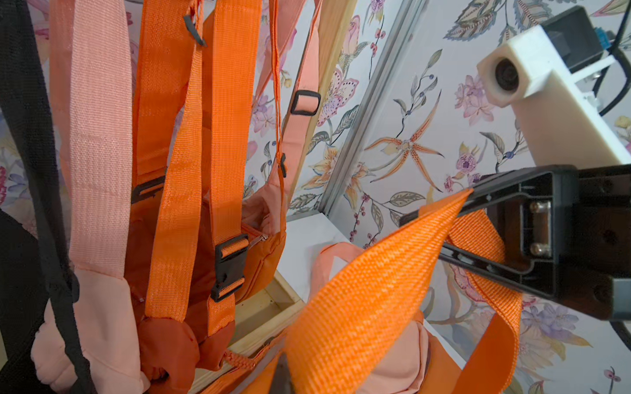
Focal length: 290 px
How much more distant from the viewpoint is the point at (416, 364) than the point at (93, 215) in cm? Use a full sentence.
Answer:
Relative to the camera, the point at (416, 364) is deeper than the point at (93, 215) by 29.1 centimetres.
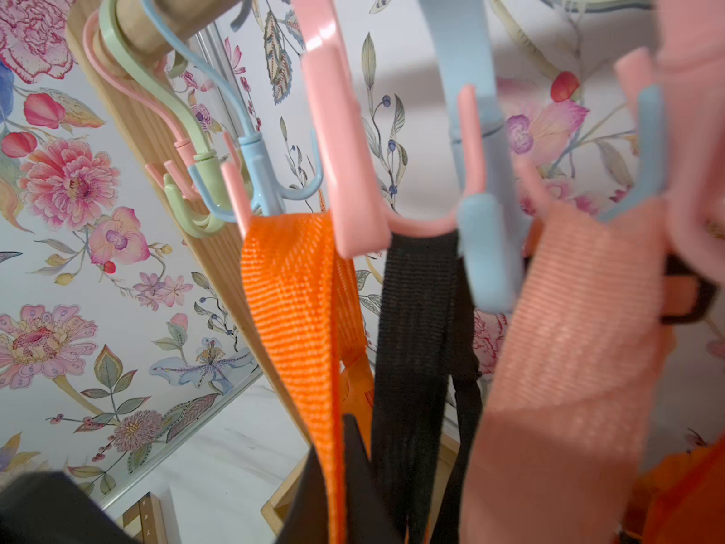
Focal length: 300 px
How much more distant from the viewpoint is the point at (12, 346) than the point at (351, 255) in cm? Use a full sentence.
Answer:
Relative to the camera, the point at (12, 346) is deeper than the point at (351, 255) by 36.4 centimetres.
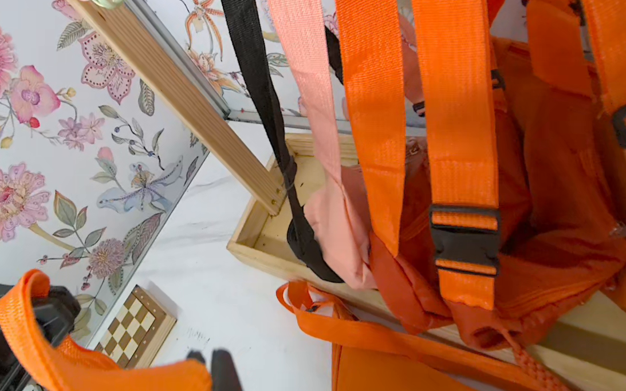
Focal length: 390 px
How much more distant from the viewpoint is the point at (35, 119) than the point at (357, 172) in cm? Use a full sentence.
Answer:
Relative to the camera, the point at (35, 119) is deeper than the point at (357, 172) by 26.4 centimetres.
